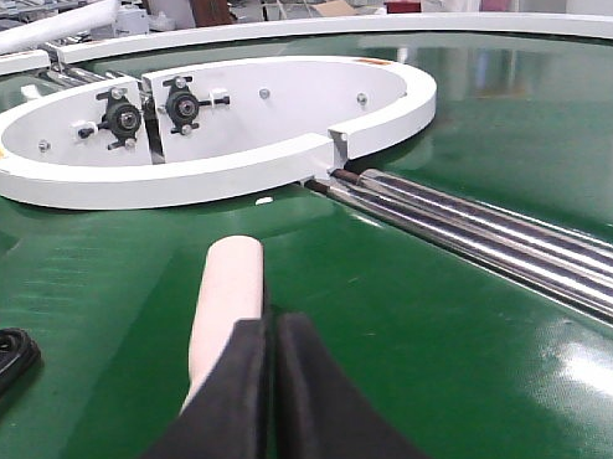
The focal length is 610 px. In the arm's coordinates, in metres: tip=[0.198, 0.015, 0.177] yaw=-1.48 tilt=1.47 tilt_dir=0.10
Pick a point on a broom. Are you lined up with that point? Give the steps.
Broom: at (227, 290)
Spot straight below the gripper: below the picture
Error right in the picture: about -0.030 m
Error up in the picture: about 0.209 m
Picture right, in the arm's axes = (cos(yaw), sin(yaw)) = (cos(-1.48), sin(-1.48)) = (0.091, -0.996)
Picture up, in the arm's axes = (-sin(yaw), cos(yaw)) = (0.996, 0.091)
Move = error right * picture right + error up * picture up = -0.030 * (0.091, -0.996) + 0.209 * (0.996, 0.091) = (0.205, 0.049) m
Target = tip + move = (0.198, 0.015) + (0.205, 0.049) = (0.403, 0.064) m
Length of the move = sqrt(0.205^2 + 0.049^2) = 0.211 m
Lined up (within 0.02 m)? 0.211 >= 0.02, so no
